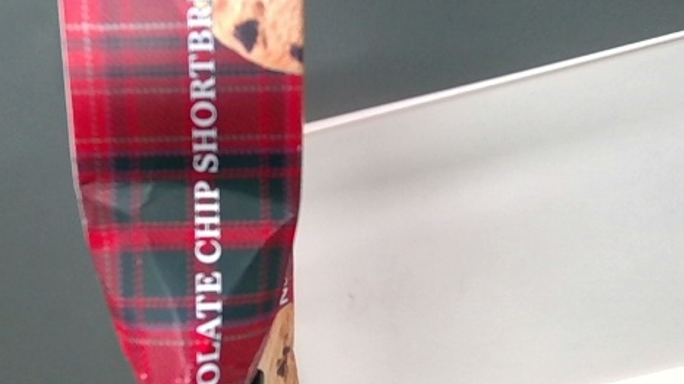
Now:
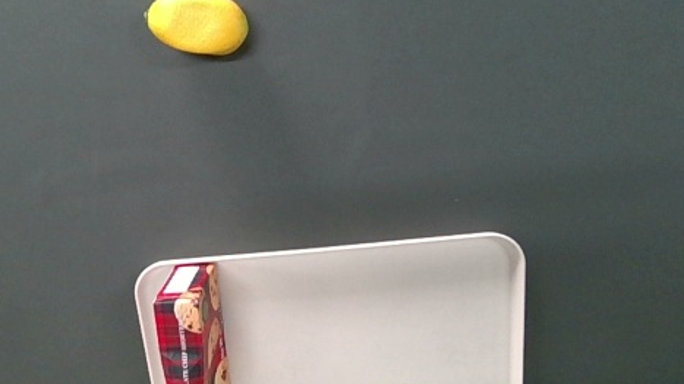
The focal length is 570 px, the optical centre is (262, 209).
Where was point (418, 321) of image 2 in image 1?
[637, 173]
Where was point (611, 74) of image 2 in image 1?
out of view
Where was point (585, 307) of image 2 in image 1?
out of view
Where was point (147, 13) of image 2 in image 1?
out of view
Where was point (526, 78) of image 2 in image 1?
out of view
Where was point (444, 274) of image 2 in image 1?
[672, 95]
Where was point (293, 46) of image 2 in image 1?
out of view
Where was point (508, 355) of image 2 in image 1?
out of view
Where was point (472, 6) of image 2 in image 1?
out of view
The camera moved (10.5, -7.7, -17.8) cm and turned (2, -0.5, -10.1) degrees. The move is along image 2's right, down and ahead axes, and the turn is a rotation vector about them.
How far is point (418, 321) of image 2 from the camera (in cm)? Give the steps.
Same point in image 1: (637, 173)
Lens distortion: small
With the camera's turn undone = (637, 173) rotated by (-2, 0.5, 10.1) degrees = (643, 260)
Parallax in x = 643 − 418 = 225 px
Pixels from centre = 643 − 262 = 381 px
Depth = (focal length × move right − pixels from centre × move ahead) ÷ parallax = (570 × 10.5 − 381 × (-17.8)) ÷ 225 = (5985 − (-6781.8)) ÷ 225 = 12766.8 ÷ 225 = 56.7 cm
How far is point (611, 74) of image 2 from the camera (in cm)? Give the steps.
Same point in image 1: out of view, so can't triangulate
Depth ≈ 49.5 cm
